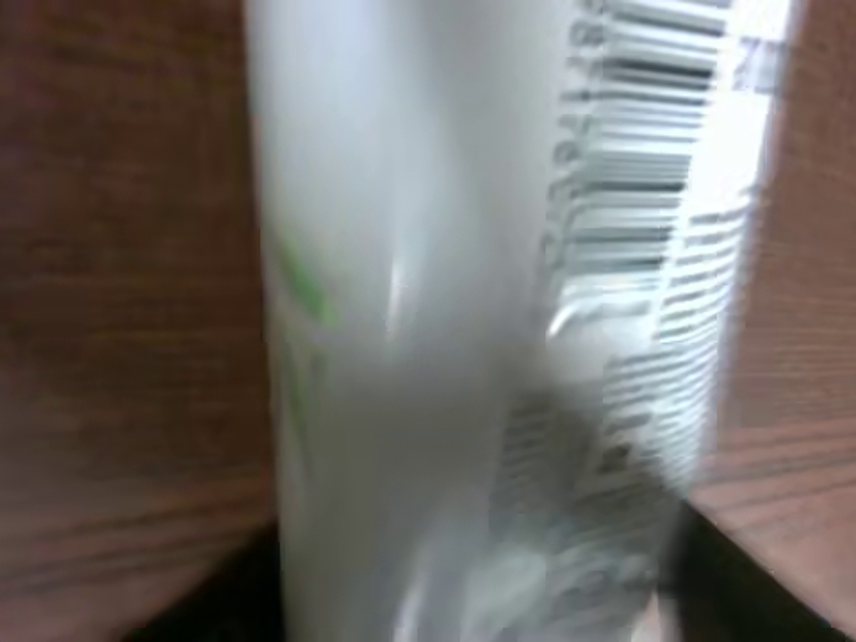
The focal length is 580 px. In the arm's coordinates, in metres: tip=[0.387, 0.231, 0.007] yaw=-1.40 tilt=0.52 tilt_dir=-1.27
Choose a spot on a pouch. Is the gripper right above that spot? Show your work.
Pouch: at (427, 339)
Spot straight below the gripper: (482, 531)
Error right in the picture ≈ -0.009 m
Error up in the picture ≈ 0.037 m
Picture right, in the arm's axes = (cos(yaw), sin(yaw)) = (cos(-1.40), sin(-1.40)) = (0.170, -0.985)
Picture up, in the arm's axes = (-sin(yaw), cos(yaw)) = (0.985, 0.170)
Move = error right × picture right + error up × picture up = -0.009 × (0.170, -0.985) + 0.037 × (0.985, 0.170) = (0.035, 0.015) m
Target = tip + move = (0.387, 0.231) + (0.035, 0.015) = (0.422, 0.246) m
Length of the move = √(0.035² + 0.015²) = 0.038 m
Lined up (within 0.02 m)? 0.038 ≥ 0.02, so no
